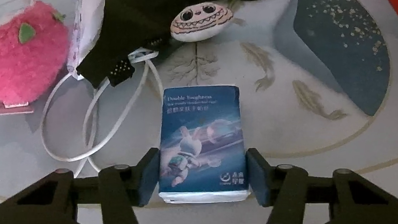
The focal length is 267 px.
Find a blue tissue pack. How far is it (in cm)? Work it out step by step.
Pixel: (202, 138)
Edges: (159, 147), (243, 141)
Size in pixels = √((243 - 159)² + (147 - 141)²) = 84 px
True size ≈ 4.4 cm
Depth = focal length · true size / size in pixels = 267 · 4.4 / 84 = 14.0 cm
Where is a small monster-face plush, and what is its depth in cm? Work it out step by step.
Pixel: (202, 19)
Edges: (170, 29), (233, 15)
Size in pixels = √((233 - 170)² + (29 - 15)²) = 65 px
True size ≈ 5.2 cm
Depth = focal length · true size / size in pixels = 267 · 5.2 / 65 = 21.4 cm
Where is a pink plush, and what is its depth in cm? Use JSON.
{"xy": [20, 59], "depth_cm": 16.3}
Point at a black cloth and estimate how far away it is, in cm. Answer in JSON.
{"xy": [137, 19], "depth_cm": 21.4}
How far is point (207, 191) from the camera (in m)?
0.124
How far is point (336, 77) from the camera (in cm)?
20.5
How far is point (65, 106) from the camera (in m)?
0.208
